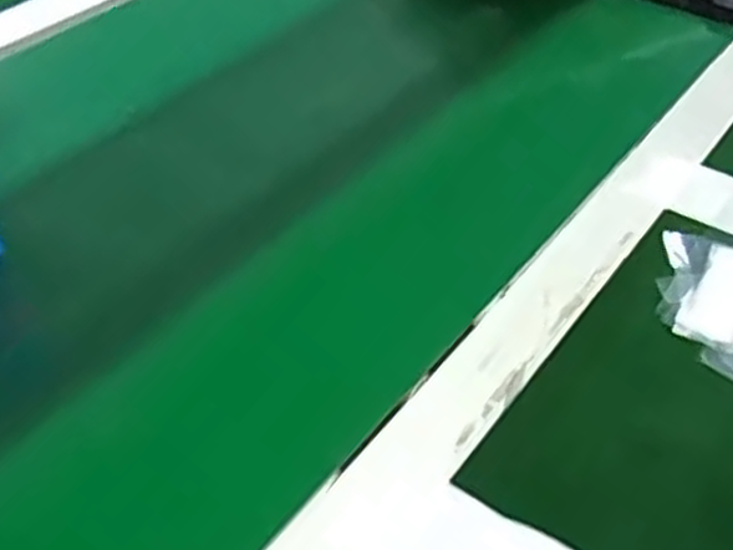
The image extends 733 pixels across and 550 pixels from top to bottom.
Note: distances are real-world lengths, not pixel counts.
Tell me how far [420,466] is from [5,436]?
0.965ft

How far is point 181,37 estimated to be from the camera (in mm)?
809

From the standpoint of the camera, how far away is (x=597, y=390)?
0.436 metres

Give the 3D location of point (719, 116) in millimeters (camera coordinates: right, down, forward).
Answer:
(243, -109, 615)

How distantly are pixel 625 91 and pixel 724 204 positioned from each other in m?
0.260

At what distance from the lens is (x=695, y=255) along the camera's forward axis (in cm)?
50.0

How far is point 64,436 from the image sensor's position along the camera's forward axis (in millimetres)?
644

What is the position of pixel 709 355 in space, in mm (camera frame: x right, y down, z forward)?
(169, 40, 446)

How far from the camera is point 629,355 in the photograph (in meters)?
0.449

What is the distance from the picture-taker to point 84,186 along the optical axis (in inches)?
26.85

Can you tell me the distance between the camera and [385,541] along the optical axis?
0.394m

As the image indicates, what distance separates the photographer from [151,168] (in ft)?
2.366

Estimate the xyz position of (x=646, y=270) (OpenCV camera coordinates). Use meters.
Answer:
(0.150, -0.002, 0.491)

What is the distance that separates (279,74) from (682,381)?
448 millimetres

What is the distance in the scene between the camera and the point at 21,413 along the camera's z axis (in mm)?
626
